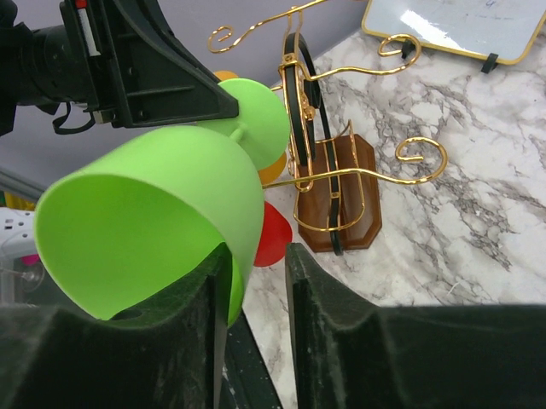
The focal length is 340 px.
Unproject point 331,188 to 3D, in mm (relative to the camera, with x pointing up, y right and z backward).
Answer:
(29, 95, -564)

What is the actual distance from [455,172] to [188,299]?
55.3 cm

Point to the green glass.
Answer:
(163, 205)

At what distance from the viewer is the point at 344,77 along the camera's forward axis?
2.246 ft

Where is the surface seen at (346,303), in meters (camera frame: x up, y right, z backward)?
(-0.023, 0.017, -0.080)

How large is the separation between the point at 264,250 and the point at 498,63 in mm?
525

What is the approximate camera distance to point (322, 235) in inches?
21.83

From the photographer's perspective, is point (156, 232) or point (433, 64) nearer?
point (156, 232)

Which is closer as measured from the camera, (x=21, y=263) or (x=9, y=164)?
(x=9, y=164)

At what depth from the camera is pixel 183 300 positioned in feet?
0.273

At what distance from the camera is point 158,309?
7.6 centimetres

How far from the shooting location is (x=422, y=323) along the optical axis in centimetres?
3.4

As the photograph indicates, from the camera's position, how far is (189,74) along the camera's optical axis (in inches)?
9.40

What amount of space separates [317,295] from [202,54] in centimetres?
68.2

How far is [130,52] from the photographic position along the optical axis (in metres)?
0.237

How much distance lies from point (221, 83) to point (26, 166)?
0.655 metres

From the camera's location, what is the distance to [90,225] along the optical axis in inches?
5.76

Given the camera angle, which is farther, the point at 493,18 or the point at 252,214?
the point at 493,18
